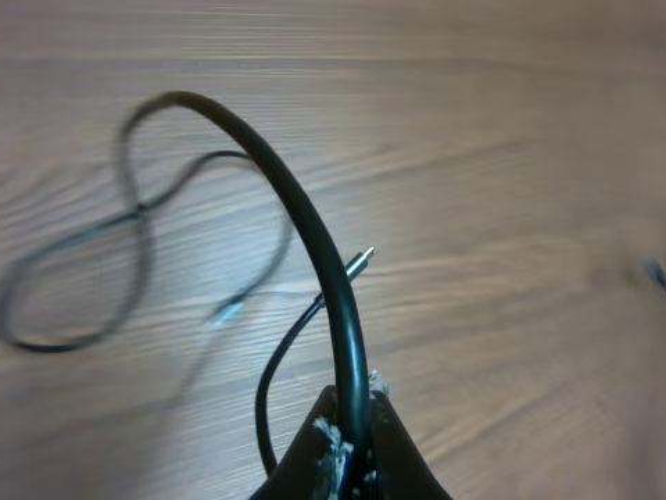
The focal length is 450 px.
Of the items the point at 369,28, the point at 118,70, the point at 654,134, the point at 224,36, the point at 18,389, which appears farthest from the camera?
the point at 654,134

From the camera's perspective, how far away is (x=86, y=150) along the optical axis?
1.216 feet

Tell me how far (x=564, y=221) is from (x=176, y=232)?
428 mm

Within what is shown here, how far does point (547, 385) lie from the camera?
47.7 centimetres

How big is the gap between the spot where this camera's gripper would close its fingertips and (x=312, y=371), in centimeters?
31.4

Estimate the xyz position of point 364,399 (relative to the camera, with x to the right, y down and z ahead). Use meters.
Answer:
(0.006, 0.027, 0.081)

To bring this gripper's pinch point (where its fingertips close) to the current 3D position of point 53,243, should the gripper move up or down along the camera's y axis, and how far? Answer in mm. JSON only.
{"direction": "up", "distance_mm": 39}

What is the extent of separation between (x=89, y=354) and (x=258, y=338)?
12.7cm

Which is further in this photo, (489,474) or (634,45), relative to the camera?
(634,45)

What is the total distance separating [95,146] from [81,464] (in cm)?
24.2

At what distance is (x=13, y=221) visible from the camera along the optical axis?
0.347 metres

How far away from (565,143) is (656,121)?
0.618ft

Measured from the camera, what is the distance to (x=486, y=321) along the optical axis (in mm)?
464

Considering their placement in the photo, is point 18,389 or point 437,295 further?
point 437,295

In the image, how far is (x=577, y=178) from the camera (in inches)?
21.18

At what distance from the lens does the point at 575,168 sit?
0.539 meters

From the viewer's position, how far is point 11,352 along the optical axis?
334mm

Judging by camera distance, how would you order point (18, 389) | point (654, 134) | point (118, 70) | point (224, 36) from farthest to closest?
point (654, 134) > point (224, 36) > point (118, 70) > point (18, 389)

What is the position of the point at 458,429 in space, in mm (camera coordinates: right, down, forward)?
(124, 177, 435)

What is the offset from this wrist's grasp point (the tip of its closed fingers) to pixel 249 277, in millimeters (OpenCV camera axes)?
(-77, -11, 300)

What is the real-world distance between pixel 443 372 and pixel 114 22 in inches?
17.08

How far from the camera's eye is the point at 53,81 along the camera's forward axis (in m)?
0.371

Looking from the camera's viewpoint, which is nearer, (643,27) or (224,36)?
(224,36)

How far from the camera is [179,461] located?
0.356 metres

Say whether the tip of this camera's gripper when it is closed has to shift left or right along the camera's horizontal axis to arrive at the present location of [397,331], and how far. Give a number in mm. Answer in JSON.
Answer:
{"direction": "right", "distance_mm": 58}

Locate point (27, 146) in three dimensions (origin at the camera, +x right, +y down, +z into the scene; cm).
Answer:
(-23.4, -7.9, 35.8)

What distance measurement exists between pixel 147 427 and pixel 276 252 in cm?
17.1
